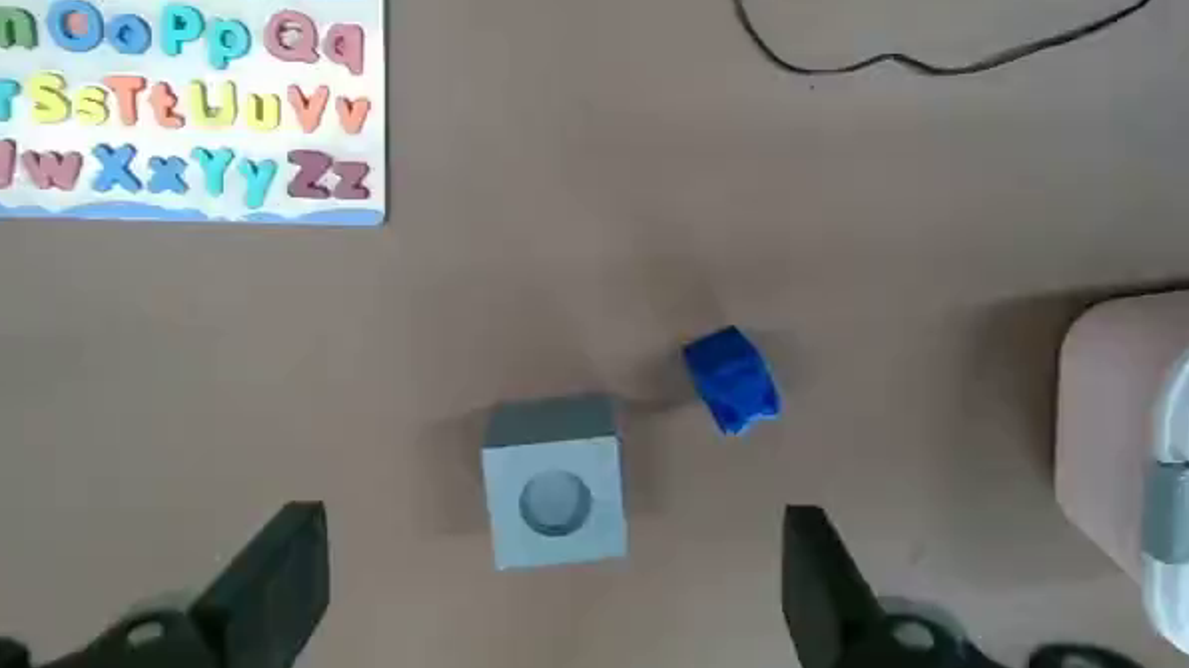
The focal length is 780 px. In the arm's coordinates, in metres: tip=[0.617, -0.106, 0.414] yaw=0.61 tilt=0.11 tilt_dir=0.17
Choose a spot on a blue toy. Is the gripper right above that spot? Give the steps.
Blue toy: pixel (733, 381)
Where the gripper would land: (544, 236)
Error right in the image ≈ 0.124 m
Error up in the image ≈ -0.090 m
Image right, in the arm's axes = (cos(yaw), sin(yaw)) = (cos(0.61), sin(0.61)) = (0.820, 0.573)
Image up, in the arm's axes = (-sin(yaw), cos(yaw)) = (-0.573, 0.820)
Move = error right · image right + error up · image up = 0.124 · (0.820, 0.573) + (-0.090) · (-0.573, 0.820) = (0.153, -0.003) m
Goal = tip + move = (0.617, -0.106) + (0.153, -0.003) = (0.770, -0.109) m
Distance to move = √(0.153² + (-0.003)²) = 0.153 m
Lined up (within 0.02 m)? 0.153 ≥ 0.02, so no
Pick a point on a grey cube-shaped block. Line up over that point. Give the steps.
Grey cube-shaped block: pixel (551, 451)
Where the gripper would land: (544, 236)
Error right in the image ≈ 0.002 m
Error up in the image ≈ -0.132 m
Image right, in the arm's axes = (cos(yaw), sin(yaw)) = (cos(0.61), sin(0.61)) = (0.820, 0.573)
Image up, in the arm's axes = (-sin(yaw), cos(yaw)) = (-0.573, 0.820)
Move = error right · image right + error up · image up = 0.002 · (0.820, 0.573) + (-0.132) · (-0.573, 0.820) = (0.077, -0.107) m
Goal = tip + move = (0.617, -0.106) + (0.077, -0.107) = (0.694, -0.213) m
Distance to move = √(0.077² + (-0.107)²) = 0.132 m
Lined up before the move (within 0.02 m)? 0.132 ≥ 0.02, so no
